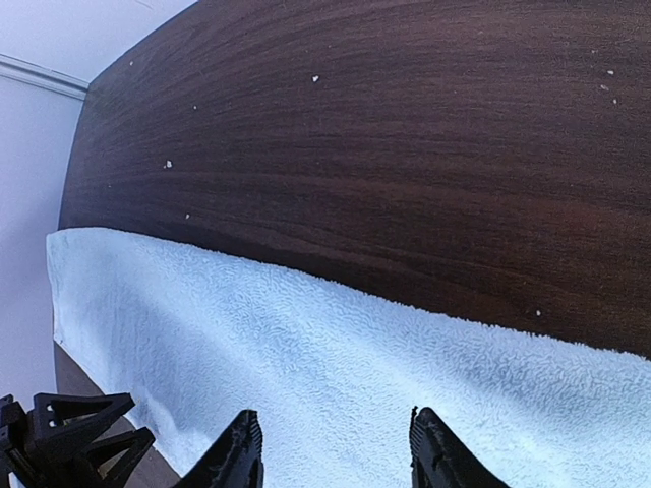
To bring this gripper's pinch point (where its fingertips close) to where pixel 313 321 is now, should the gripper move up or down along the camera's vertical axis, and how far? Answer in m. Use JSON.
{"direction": "up", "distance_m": 0.020}

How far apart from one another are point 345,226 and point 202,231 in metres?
0.102

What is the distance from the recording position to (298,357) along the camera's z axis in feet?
0.505

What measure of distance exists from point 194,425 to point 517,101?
24.9 cm

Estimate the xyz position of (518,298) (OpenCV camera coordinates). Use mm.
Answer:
(68, 20, 112)

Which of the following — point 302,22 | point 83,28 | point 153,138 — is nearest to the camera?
point 302,22

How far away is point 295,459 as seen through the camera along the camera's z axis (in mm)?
152

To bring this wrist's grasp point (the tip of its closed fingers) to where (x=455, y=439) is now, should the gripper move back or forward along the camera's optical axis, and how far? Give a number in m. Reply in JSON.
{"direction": "back", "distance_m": 0.022}

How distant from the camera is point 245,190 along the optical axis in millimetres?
190

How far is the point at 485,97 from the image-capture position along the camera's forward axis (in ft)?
0.406

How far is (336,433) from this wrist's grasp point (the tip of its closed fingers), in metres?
0.059

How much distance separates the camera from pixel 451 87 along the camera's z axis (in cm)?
13.2

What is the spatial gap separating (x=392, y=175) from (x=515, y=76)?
2.73 inches

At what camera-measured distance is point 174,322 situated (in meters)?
0.199

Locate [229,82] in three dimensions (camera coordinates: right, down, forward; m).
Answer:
(-0.069, -0.109, 0.212)

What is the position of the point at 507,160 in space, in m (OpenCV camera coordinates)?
(0.068, -0.031, 0.118)

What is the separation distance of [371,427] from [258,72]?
20.7 centimetres

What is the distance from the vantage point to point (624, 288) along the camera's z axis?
9.0cm

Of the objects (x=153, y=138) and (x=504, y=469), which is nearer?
(x=504, y=469)

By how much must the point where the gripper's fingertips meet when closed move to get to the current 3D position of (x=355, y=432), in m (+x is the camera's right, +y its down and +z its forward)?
(0.009, 0.030, 0.044)

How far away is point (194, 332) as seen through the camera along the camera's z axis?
187 mm

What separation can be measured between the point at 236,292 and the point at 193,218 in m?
0.075

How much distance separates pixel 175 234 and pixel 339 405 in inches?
6.30

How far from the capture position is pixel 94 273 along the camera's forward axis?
286 millimetres

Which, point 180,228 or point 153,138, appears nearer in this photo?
point 180,228

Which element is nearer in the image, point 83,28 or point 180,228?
point 180,228

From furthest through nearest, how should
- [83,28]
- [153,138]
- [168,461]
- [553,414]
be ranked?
[83,28]
[153,138]
[168,461]
[553,414]
